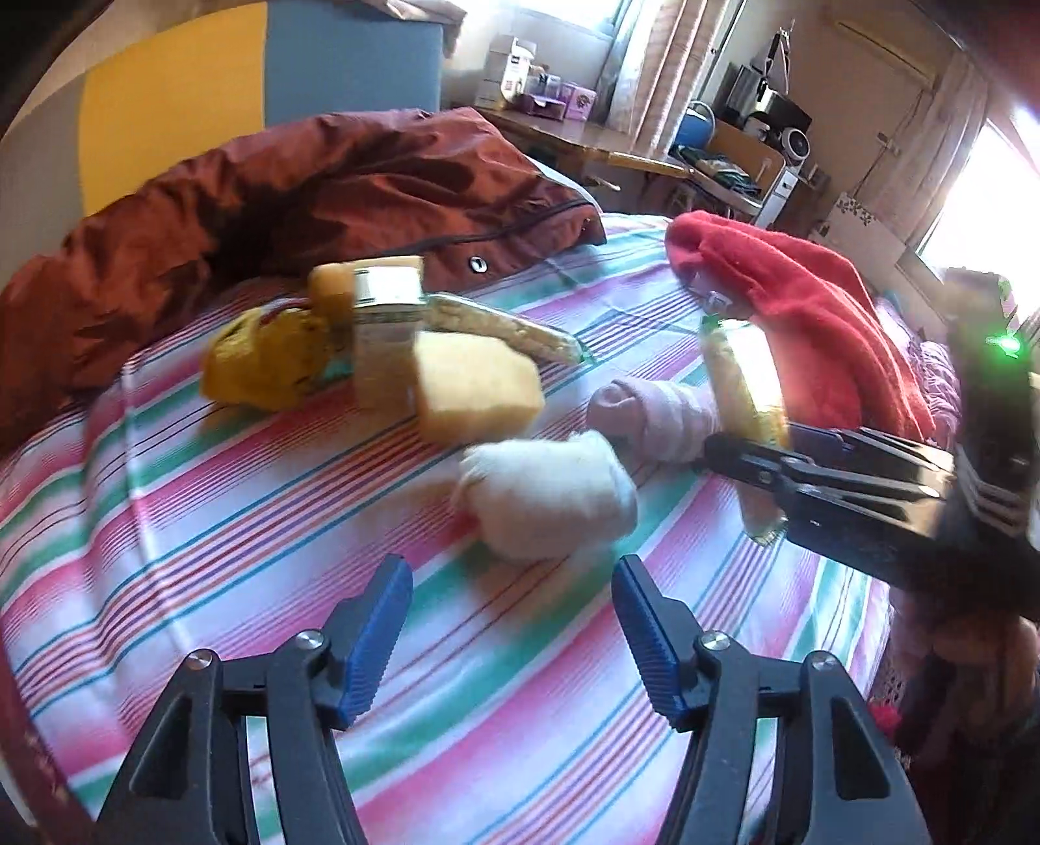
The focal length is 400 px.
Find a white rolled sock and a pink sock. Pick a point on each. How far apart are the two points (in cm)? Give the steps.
White rolled sock: at (546, 494), depth ≈ 15.7 cm
Pink sock: at (650, 416), depth ≈ 20.6 cm
Difference in the image plane ≈ 7.1 cm
Depth difference = 20.6 − 15.7 = 4.9 cm
Total distance = √(difference in the image plane² + depth difference²) = √(7.1² + 4.9²) = 8.6 cm
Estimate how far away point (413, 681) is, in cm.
13.9
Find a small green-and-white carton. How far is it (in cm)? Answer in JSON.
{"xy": [384, 319], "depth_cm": 16.1}
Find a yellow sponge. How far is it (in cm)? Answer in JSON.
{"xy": [475, 390], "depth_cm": 18.4}
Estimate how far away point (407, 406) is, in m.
0.213
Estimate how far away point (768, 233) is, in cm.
39.9
